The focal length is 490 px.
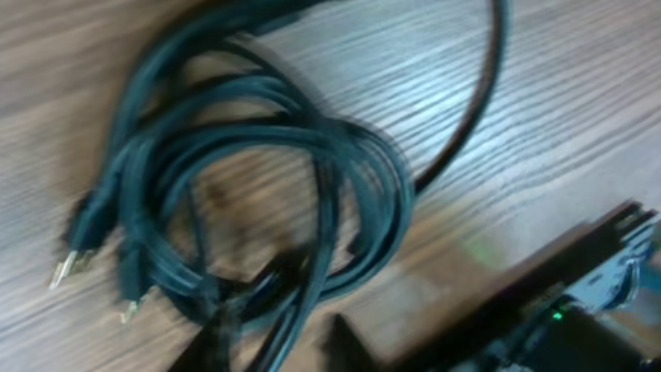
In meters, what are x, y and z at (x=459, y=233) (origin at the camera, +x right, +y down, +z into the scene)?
(0.081, 0.030, 0.326)

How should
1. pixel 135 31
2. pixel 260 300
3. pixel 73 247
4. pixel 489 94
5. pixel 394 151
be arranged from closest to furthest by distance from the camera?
pixel 135 31 → pixel 73 247 → pixel 260 300 → pixel 394 151 → pixel 489 94

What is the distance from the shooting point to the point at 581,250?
0.426 meters

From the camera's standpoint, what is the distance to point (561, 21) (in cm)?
27.6

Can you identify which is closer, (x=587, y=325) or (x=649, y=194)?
(x=587, y=325)

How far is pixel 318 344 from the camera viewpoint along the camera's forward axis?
0.987 ft

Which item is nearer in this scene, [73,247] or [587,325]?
[73,247]

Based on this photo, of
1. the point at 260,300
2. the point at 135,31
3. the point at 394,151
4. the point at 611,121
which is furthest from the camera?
the point at 611,121

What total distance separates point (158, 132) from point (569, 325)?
0.338 meters

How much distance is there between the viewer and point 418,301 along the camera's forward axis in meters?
0.341

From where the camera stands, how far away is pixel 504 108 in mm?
286

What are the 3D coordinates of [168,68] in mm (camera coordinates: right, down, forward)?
(-56, -40, 162)

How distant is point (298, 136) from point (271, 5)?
50 mm

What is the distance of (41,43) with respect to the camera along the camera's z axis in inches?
5.53

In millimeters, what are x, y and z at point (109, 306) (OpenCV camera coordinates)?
(-94, 51, 203)

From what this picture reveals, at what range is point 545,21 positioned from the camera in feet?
0.880

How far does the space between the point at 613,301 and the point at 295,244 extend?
13.72 inches

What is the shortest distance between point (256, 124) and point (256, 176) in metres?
0.032

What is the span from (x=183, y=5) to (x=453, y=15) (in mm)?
129

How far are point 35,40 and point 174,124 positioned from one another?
0.051 metres

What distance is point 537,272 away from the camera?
0.415 m

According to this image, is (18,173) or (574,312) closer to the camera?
(18,173)

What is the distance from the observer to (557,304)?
391mm
